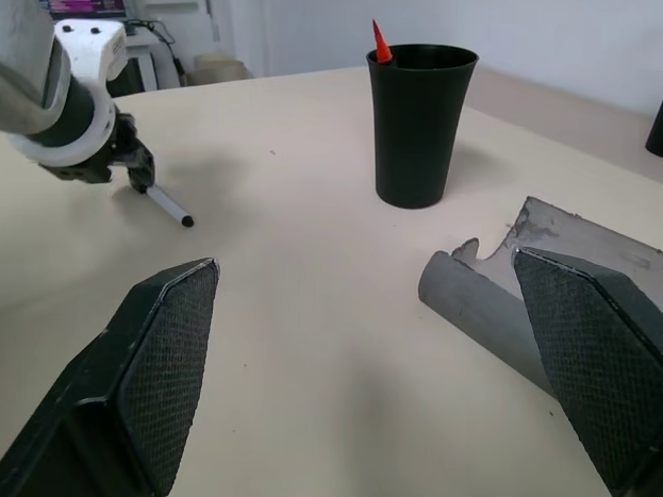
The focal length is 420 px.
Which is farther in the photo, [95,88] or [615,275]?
[95,88]

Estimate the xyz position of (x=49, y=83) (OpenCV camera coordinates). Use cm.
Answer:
(-15.2, -8.9, 22.1)

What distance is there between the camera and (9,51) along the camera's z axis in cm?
18.8

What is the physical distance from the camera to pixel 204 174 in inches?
16.00

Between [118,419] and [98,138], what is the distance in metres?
0.267

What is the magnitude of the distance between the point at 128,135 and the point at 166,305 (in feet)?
0.961

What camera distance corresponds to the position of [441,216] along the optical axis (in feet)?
1.124

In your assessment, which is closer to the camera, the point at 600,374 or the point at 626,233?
the point at 600,374

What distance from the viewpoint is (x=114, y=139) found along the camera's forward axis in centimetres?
30.4

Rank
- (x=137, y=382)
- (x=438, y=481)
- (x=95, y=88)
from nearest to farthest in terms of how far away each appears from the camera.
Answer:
(x=137, y=382) < (x=438, y=481) < (x=95, y=88)

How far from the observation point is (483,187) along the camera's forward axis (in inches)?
15.03

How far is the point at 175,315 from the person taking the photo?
2.91 inches

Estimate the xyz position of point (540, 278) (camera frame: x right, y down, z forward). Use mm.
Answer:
(45, 6, 92)

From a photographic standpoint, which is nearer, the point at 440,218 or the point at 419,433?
the point at 419,433

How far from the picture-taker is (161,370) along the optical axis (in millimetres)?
68

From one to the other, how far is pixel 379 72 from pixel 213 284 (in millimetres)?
237

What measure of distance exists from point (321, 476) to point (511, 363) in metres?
0.113

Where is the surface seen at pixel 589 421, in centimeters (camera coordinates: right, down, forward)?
(4.5, 3.0, 7.4)

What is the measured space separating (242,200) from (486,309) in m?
0.224

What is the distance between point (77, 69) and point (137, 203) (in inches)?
4.70

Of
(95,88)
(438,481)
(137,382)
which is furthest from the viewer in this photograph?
(95,88)

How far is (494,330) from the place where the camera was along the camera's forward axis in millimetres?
224

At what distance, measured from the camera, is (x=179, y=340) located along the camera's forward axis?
0.246 feet
